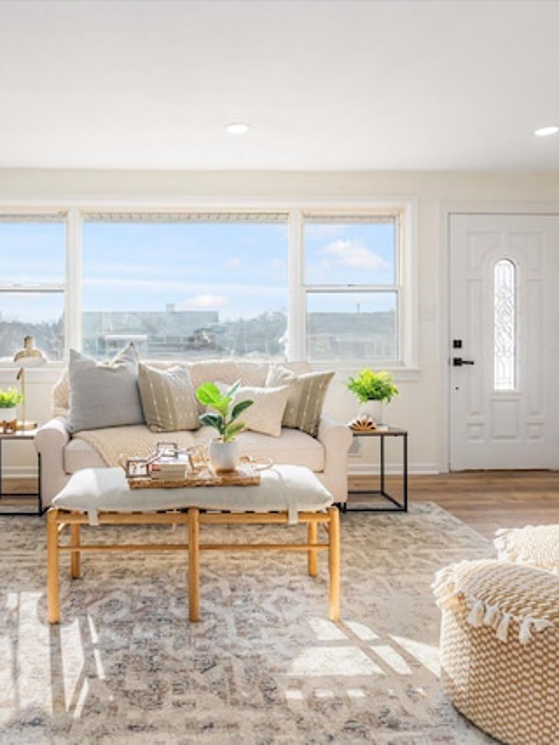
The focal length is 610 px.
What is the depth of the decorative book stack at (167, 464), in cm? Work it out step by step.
Opposite edges: (148, 467), (191, 467)
True size ≈ 17.6 cm
Size in the image = 191 - 148 = 43 px
Depth = focal length * true size / size in the image = 610 * 17.6 / 43 = 249.7 cm
